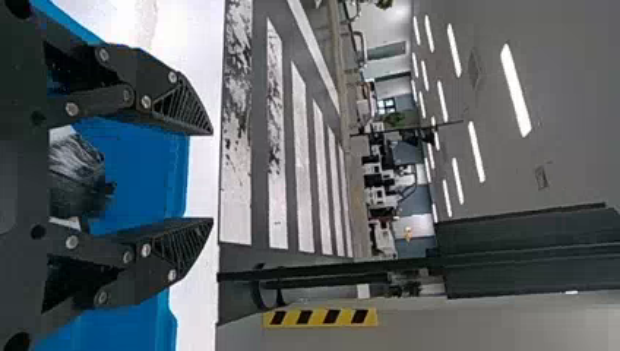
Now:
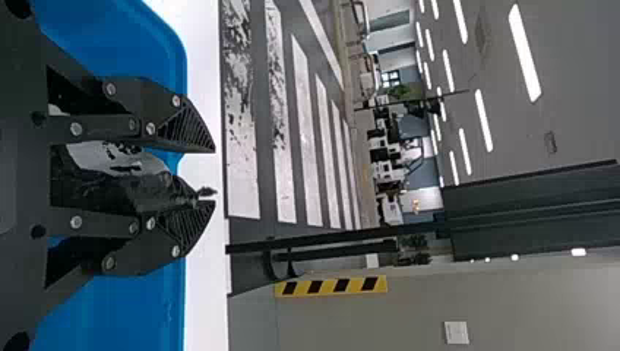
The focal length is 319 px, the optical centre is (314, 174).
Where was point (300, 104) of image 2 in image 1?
[297, 129]
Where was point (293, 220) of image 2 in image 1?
[284, 246]
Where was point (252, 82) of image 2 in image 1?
[250, 107]
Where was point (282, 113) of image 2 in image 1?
[279, 138]
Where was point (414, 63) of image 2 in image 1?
[409, 92]
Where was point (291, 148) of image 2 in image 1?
[286, 173]
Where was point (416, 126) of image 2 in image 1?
[410, 153]
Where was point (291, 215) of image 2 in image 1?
[283, 241]
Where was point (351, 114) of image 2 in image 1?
[347, 140]
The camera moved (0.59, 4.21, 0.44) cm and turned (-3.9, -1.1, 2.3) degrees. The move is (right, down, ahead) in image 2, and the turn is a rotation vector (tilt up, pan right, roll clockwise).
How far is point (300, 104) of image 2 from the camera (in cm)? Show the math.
Match in image 1: (297, 129)
Lens distortion: small
Corrected for the turn = (297, 129) rotated by (3.9, 1.1, -2.3) degrees = (301, 107)
Shift in y = 107 − 104 = 3 px, too small to triangulate
Depth ≈ 362.8 cm
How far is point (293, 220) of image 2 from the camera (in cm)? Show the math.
Match in image 1: (284, 246)
Lens distortion: small
Corrected for the turn = (284, 246) rotated by (3.9, 1.1, -2.3) degrees = (293, 224)
Shift in y = 224 − 220 = 4 px, too small to triangulate
Depth ≈ 286.8 cm
